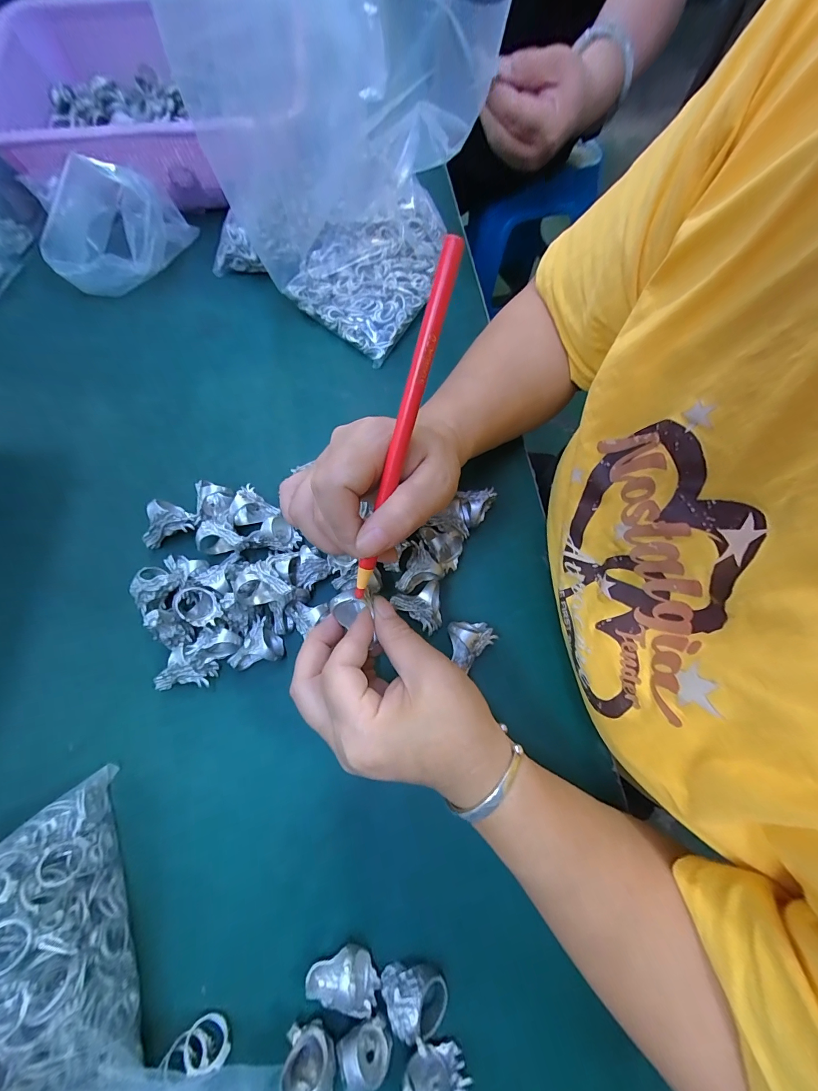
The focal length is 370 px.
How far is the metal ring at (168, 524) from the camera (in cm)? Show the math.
Edge pixels: (148, 524), (195, 524)
Physical size across the view ≈ 3.6 cm
Size in the image = 195 - 148 = 47 px
Distance from the camera = focal length * physical size / size in the image = 370 * 3.6 / 47 = 28.3 cm
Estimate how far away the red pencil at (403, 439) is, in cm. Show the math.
Edge pixels: (458, 234), (355, 597)
Physical size across the view ≈ 18.3 cm
Size in the image = sqrt((458 - 355)^2 + (597 - 234)^2) = 377 px
Distance from the camera = focal length * physical size / size in the image = 370 * 18.3 / 377 = 18.0 cm
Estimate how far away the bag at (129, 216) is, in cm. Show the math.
Edge pixels: (67, 157), (184, 250)
Physical size across the view ≈ 13.7 cm
Size in the image = sqrt((184 - 67)^2 + (250 - 157)^2) = 149 px
Distance from the camera = focal length * physical size / size in the image = 370 * 13.7 / 149 = 34.0 cm
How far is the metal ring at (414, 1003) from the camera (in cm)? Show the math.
Edge pixels: (413, 963), (413, 1044)
Physical size across the view ≈ 4.4 cm
Size in the image = 1044 - 963 = 81 px
Distance from the camera = focal length * physical size / size in the image = 370 * 4.4 / 81 = 20.1 cm
